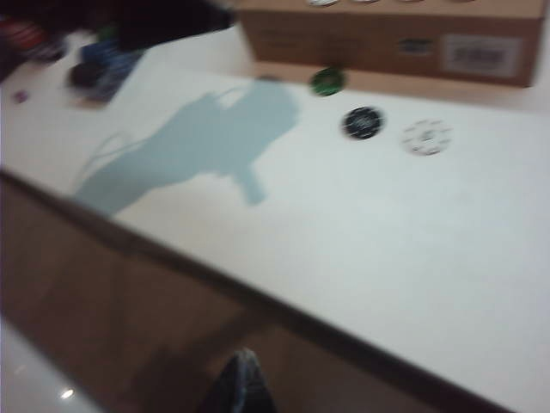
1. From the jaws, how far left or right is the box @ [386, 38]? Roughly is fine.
4 inches right.
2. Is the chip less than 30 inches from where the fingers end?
Yep.
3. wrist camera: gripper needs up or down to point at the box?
Up.
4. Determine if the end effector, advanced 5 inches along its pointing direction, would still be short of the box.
Yep.
